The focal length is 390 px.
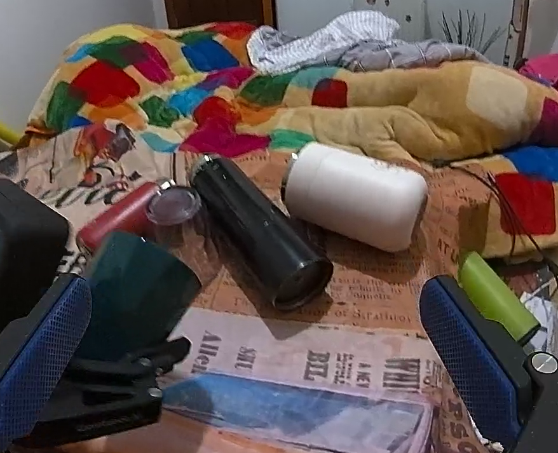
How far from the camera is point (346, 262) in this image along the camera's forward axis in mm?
400

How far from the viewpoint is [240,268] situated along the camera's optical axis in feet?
1.324

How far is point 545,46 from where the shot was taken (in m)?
1.580

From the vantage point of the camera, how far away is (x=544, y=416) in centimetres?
6.1

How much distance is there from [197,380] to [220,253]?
0.145 meters

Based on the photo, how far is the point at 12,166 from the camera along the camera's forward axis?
0.773 metres

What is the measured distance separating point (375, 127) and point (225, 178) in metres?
0.390

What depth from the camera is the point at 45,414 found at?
130mm

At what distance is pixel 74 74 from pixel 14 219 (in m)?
0.891

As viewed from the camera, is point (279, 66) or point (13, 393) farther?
point (279, 66)

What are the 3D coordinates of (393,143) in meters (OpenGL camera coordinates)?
(0.209, 0.147, -0.685)

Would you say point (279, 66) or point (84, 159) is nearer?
point (84, 159)

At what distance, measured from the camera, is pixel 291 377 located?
0.316 metres

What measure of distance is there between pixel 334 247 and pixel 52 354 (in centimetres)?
34.5

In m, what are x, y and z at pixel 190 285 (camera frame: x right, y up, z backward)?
(-0.056, -0.039, -0.247)

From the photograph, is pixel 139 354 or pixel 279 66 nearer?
pixel 139 354

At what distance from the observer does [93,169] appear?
65.3 cm
